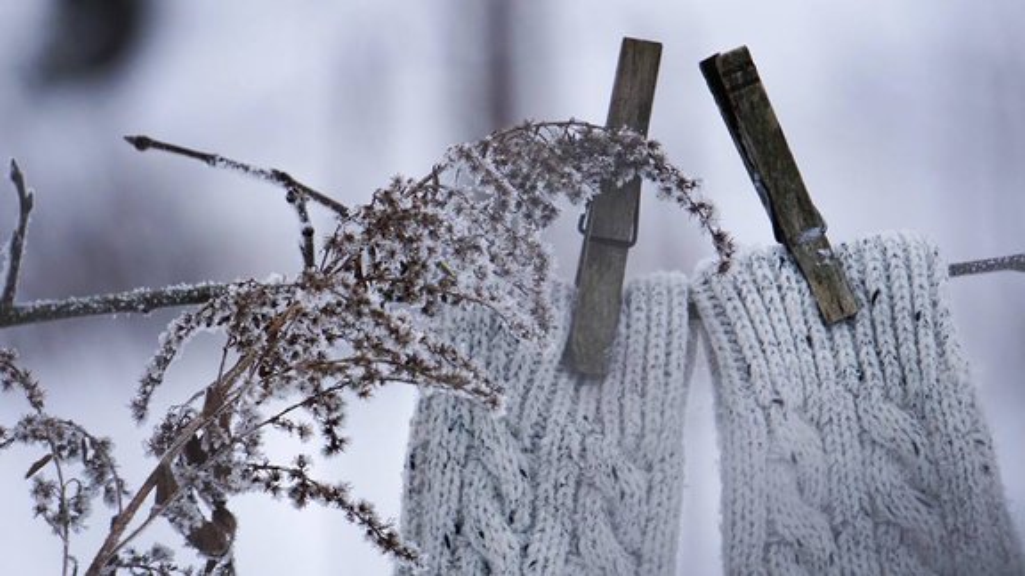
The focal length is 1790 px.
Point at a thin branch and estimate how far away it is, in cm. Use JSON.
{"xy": [242, 169], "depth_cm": 36.3}
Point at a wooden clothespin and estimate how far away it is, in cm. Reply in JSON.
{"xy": [611, 219], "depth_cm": 40.0}
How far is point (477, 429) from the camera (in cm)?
41.0
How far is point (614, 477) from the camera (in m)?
0.406
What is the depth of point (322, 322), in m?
0.328
